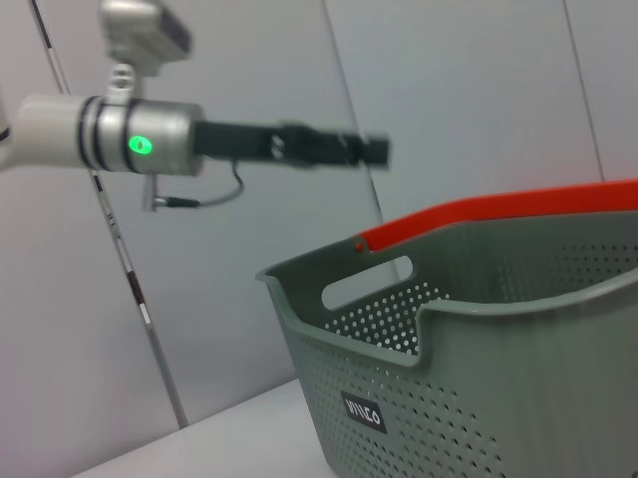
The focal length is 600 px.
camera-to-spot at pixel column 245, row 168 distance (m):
0.799
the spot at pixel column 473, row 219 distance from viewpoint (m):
0.631
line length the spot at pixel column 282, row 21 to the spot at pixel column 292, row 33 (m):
0.020
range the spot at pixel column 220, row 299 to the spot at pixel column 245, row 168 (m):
0.176
